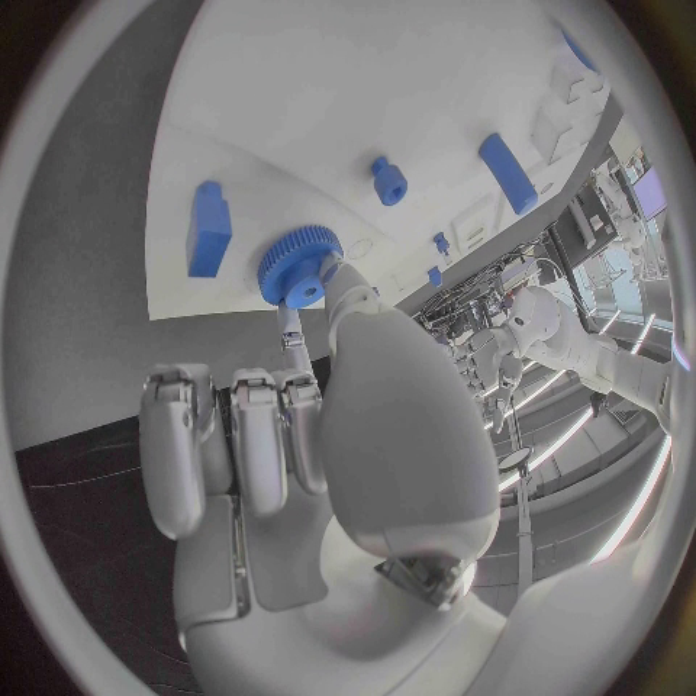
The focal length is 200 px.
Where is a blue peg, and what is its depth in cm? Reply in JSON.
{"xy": [387, 181], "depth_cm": 6.6}
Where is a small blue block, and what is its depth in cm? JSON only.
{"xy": [208, 228], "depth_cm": 5.1}
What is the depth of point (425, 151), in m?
0.070
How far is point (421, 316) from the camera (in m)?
0.710
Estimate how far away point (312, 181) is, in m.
0.067
